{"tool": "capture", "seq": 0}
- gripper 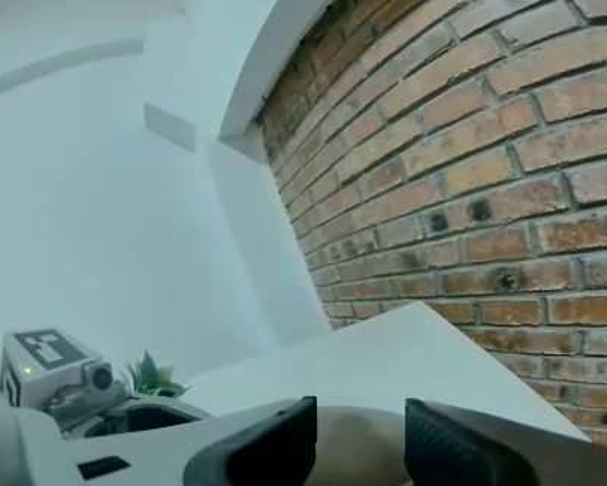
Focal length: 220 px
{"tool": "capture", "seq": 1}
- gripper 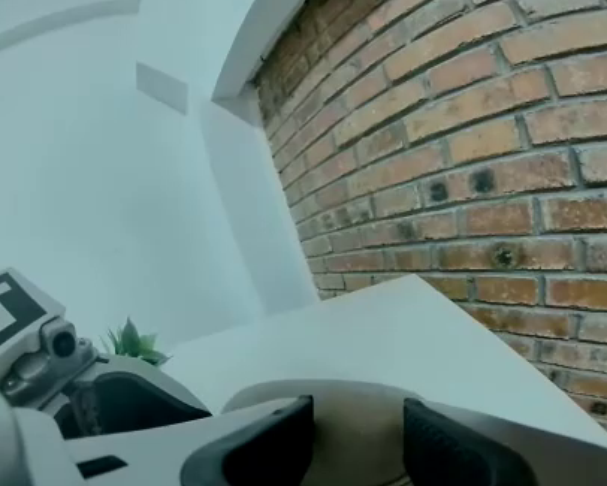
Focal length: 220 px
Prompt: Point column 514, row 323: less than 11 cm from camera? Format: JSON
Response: {"result": false}

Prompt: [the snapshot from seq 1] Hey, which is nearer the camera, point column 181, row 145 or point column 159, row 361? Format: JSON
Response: {"result": "point column 159, row 361"}

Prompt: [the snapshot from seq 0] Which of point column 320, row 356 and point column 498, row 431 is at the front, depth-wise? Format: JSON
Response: {"result": "point column 498, row 431"}

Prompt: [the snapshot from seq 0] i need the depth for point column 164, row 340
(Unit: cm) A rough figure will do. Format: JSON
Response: {"result_cm": 64}

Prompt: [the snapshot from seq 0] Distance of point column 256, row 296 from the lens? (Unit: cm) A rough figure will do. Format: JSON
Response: {"result_cm": 74}

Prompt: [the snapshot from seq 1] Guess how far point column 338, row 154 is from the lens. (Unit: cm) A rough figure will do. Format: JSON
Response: {"result_cm": 52}

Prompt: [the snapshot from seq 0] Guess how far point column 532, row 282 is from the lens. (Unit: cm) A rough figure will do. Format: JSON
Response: {"result_cm": 23}

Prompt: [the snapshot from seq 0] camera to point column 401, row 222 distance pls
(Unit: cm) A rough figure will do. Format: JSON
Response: {"result_cm": 43}

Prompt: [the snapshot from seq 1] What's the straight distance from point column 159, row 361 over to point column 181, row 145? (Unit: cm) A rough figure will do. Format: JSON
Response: {"result_cm": 63}

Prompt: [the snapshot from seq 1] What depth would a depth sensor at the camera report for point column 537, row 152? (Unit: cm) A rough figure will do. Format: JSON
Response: {"result_cm": 20}

